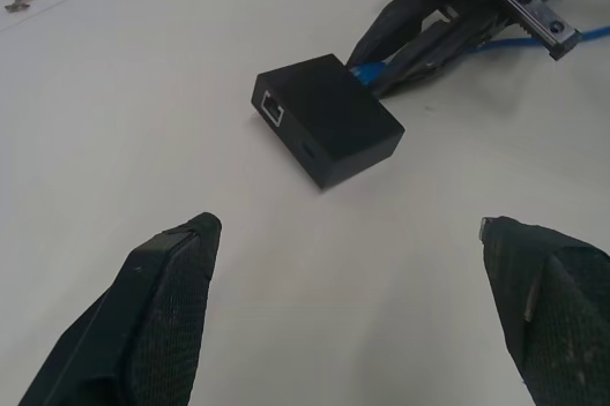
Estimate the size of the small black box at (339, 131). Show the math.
Real span ≈ 6.0 cm
Opposite edges: (287, 67), (369, 167)
Apparent span = √((369 - 287)² + (167 - 67)²) = 129 px
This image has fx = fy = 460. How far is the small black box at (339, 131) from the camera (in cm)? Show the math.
Depth = focal length · real span / apparent span = 460 · 6.0 / 129 = 21.4 cm
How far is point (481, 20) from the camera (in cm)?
21.2
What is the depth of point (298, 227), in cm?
19.2
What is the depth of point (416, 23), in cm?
23.3
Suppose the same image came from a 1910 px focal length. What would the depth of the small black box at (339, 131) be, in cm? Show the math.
Depth = focal length · real span / apparent span = 1910 · 6.0 / 129 = 88.8 cm
